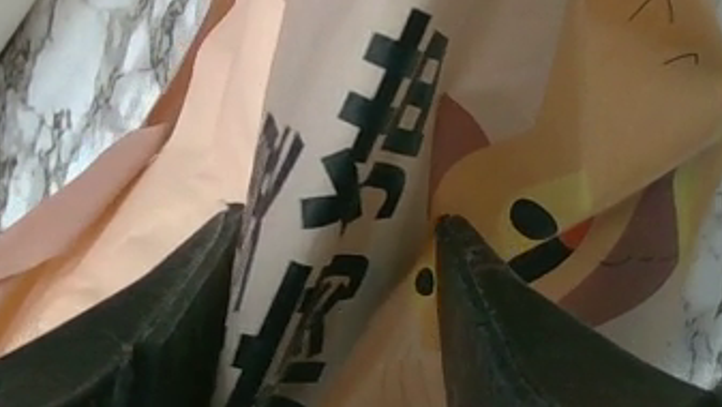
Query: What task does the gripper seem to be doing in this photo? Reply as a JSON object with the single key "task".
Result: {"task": "handling a piece of thin, printed, flexible material"}
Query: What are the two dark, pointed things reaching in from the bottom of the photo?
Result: They appear to be the fingers of the gripper.
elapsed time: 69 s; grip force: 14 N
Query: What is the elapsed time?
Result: 69 s
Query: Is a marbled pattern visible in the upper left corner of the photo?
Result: Yes, it is.
Query: How far are the fingers' ends from the spot seen at x=502, y=35?
Result: 46 mm.
